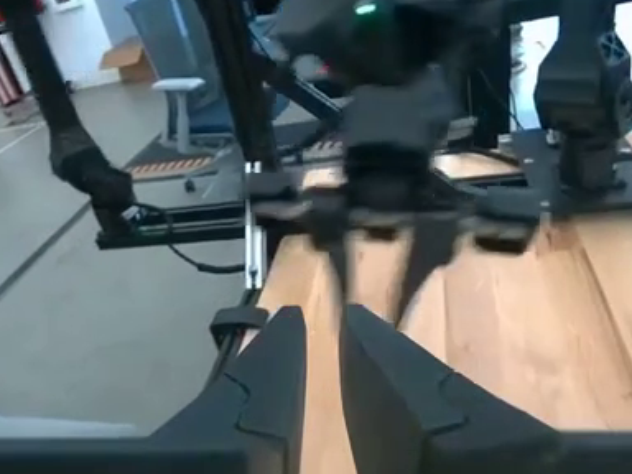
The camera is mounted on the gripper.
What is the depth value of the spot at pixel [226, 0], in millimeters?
The spot at pixel [226, 0] has a depth from the camera of 545 mm.
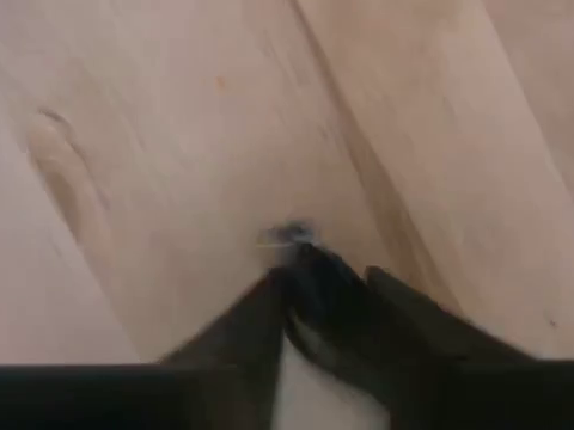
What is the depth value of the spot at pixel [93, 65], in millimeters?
The spot at pixel [93, 65] has a depth from the camera of 115 mm.
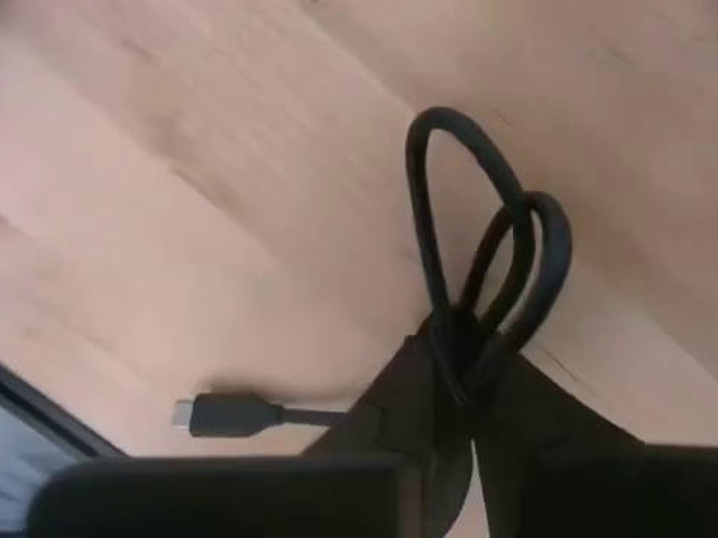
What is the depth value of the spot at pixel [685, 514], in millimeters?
The spot at pixel [685, 514] has a depth from the camera of 35 mm.
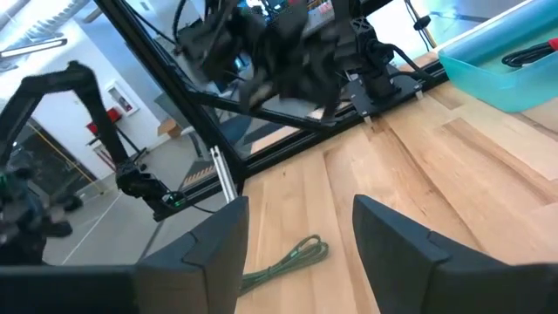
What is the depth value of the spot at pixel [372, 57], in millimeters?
The spot at pixel [372, 57] has a depth from the camera of 528 mm.
